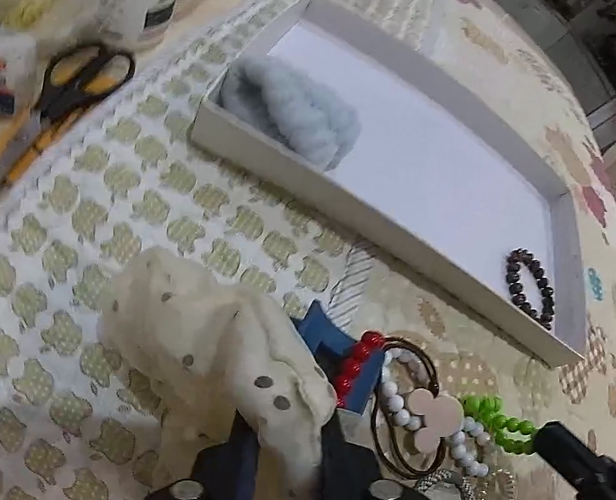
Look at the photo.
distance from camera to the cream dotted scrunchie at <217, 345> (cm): 11.3
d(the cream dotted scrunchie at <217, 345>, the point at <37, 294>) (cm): 10.4
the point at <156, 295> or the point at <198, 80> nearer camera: point at <156, 295>
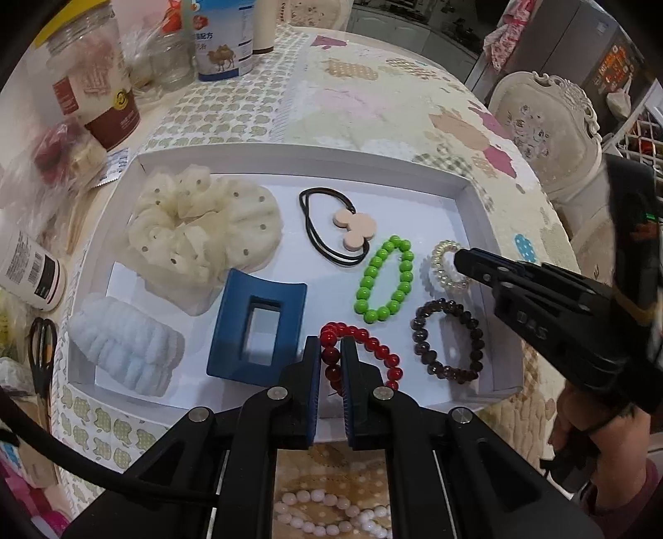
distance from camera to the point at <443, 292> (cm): 19.8
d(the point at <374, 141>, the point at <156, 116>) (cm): 30.6
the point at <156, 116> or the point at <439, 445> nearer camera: point at <439, 445>
